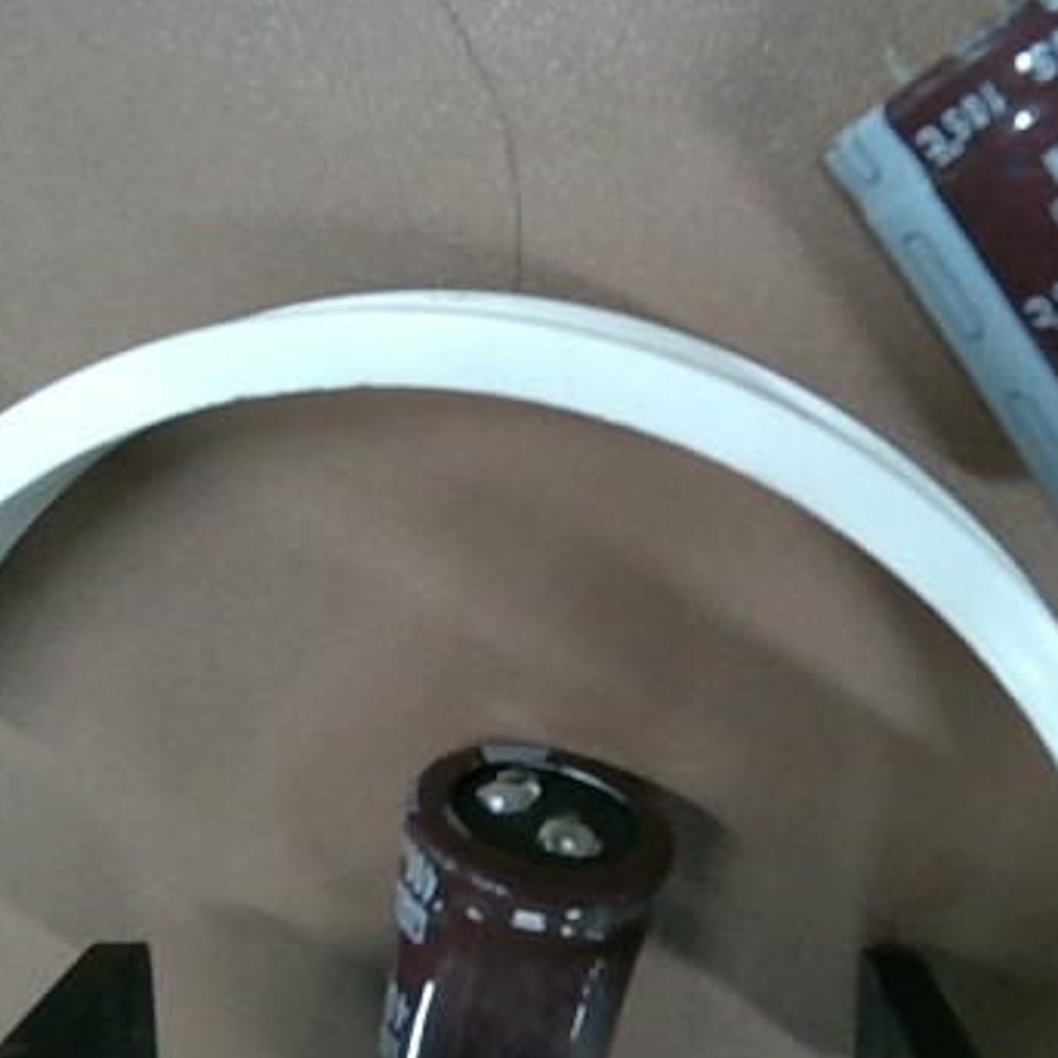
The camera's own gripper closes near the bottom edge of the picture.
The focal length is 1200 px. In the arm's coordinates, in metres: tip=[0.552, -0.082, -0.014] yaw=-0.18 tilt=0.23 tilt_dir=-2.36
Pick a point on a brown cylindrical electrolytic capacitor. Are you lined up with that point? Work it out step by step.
Brown cylindrical electrolytic capacitor: pixel (504, 1016)
Going straight down, the gripper lands at: (505, 1014)
Gap right in the image ≈ 0.007 m
Gap up in the image ≈ 0.026 m
Image right, in the arm's axes = (cos(yaw), sin(yaw)) = (cos(-0.18), sin(-0.18)) = (0.984, -0.179)
Image up, in the arm's axes = (-sin(yaw), cos(yaw)) = (0.179, 0.984)
Move = gap right × image right + gap up × image up = 0.007 × (0.984, -0.179) + 0.026 × (0.179, 0.984) = (0.012, 0.024) m
Goal = tip + move = (0.552, -0.082) + (0.012, 0.024) = (0.564, -0.058) m
Distance to move = √(0.012² + 0.024²) = 0.027 m
Lined up (within 0.02 m)? 0.027 ≥ 0.02, so no
